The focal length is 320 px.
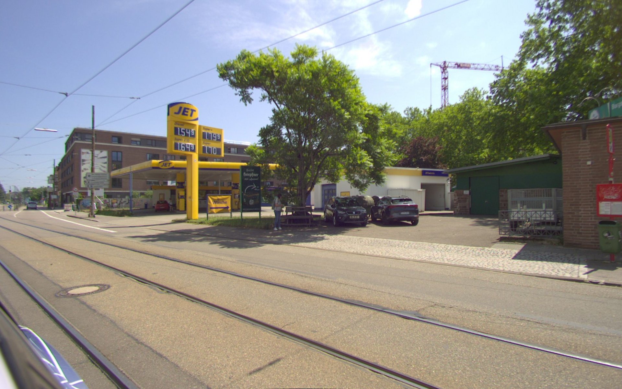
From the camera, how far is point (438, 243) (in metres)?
10.7

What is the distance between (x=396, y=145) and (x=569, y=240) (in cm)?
1187

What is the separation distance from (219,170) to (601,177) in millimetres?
32490

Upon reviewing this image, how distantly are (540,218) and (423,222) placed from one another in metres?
7.87

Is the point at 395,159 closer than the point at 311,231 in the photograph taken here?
No

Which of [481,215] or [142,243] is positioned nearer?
[142,243]

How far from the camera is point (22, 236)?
50.4 ft

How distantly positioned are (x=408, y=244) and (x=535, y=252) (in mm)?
3374

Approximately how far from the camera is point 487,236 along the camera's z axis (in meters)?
11.6

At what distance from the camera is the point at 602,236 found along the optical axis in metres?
8.63

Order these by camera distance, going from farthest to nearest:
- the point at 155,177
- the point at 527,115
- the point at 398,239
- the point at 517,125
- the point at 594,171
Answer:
the point at 155,177, the point at 517,125, the point at 527,115, the point at 398,239, the point at 594,171

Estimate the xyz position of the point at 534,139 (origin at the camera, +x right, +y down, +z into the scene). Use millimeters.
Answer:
(15390, -3524, 21832)

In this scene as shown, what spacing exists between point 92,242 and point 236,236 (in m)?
5.66

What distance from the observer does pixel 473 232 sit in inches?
514

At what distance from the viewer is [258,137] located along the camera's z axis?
66.3 feet

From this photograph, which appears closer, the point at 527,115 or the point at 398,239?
the point at 398,239

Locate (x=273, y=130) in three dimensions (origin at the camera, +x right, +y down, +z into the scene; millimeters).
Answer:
(-2028, -3830, 20389)

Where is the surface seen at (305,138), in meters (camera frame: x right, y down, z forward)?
(-0.07, -2.86, 17.44)

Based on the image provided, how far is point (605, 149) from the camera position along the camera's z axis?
858cm

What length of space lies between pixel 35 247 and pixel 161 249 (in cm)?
461

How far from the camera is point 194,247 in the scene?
35.0 feet

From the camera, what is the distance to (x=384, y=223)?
17071 mm

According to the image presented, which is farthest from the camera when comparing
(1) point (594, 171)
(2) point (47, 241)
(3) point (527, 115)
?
(3) point (527, 115)
